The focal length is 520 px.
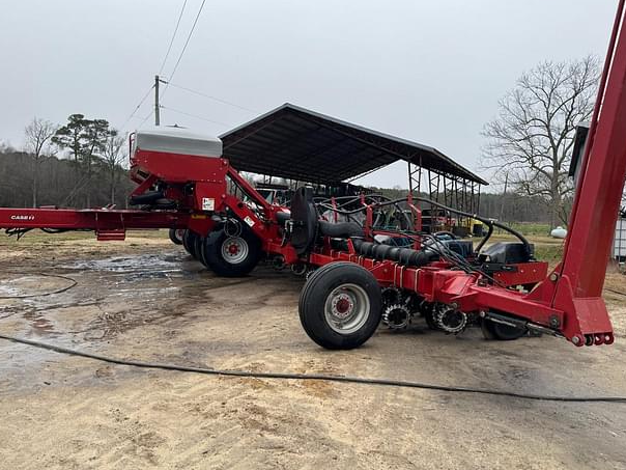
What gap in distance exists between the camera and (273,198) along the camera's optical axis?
1260cm

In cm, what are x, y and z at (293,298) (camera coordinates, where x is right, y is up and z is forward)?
(-29, -94, 770)

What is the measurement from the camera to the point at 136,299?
24.0 feet

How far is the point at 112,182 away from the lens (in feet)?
156

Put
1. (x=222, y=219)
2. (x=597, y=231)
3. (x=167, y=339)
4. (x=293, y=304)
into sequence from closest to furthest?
1. (x=597, y=231)
2. (x=167, y=339)
3. (x=293, y=304)
4. (x=222, y=219)

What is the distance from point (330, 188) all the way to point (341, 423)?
61.3 feet

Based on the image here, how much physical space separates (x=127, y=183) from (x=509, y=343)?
48.6m

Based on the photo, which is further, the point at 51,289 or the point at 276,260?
the point at 276,260

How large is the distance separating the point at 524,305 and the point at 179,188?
691 centimetres

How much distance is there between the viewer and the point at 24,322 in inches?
226

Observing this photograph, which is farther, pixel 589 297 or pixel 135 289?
pixel 135 289

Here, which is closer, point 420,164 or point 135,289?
point 135,289

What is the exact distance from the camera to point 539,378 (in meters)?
4.29

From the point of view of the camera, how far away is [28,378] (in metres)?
3.92

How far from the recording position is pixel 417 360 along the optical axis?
15.1 feet

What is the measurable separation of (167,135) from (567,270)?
644cm

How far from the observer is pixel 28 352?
4.59m

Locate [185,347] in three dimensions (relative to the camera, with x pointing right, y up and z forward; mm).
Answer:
(-1211, -1058, 4895)

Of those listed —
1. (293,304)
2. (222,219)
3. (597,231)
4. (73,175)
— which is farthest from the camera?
(73,175)

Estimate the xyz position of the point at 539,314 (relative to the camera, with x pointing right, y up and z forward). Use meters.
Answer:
(1.48, -0.52, 3.41)

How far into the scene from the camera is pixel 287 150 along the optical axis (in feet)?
62.6

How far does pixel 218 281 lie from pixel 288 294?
171cm

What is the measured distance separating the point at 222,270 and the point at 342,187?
1119 cm
